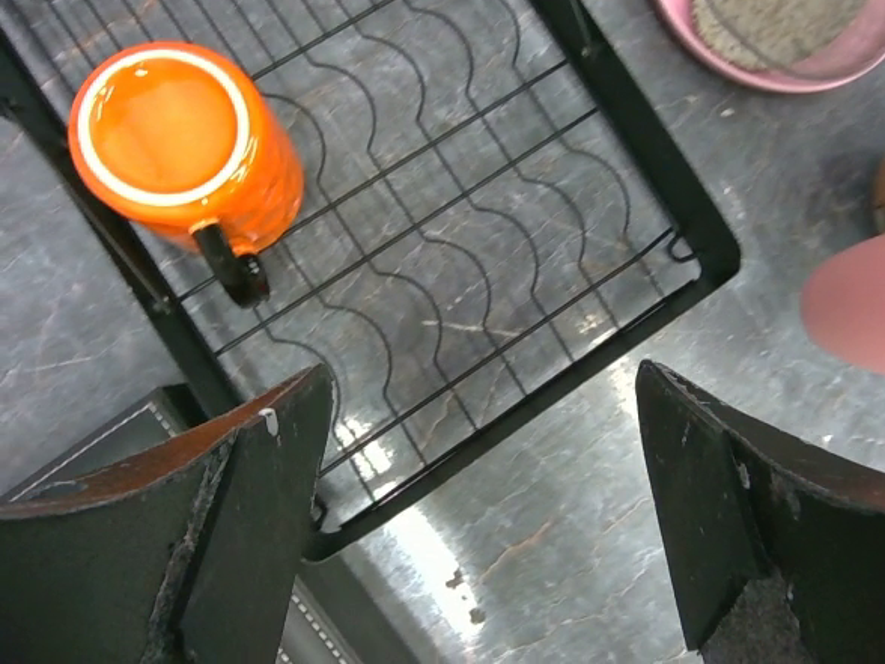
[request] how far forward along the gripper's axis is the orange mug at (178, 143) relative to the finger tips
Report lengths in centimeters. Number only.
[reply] 13.7
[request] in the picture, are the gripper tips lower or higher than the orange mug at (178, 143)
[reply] Lower.
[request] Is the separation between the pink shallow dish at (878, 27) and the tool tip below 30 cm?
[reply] Nope.
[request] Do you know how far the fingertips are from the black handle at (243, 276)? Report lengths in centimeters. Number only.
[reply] 18.7
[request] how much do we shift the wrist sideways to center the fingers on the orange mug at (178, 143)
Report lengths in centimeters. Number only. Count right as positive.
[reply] -13.5
